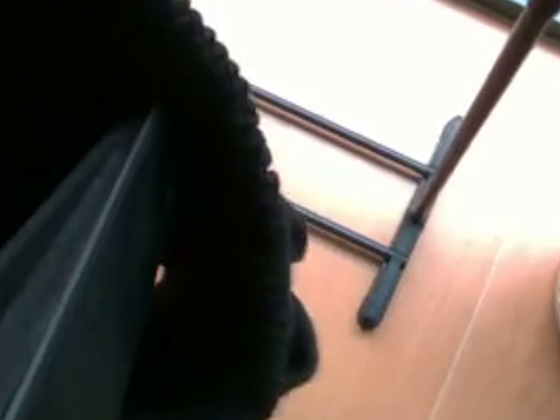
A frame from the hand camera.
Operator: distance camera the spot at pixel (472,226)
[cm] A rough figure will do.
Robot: 113
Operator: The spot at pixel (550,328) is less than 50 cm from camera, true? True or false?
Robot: false
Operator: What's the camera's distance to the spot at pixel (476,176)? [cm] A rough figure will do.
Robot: 115
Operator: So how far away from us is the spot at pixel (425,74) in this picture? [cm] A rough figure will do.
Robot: 119
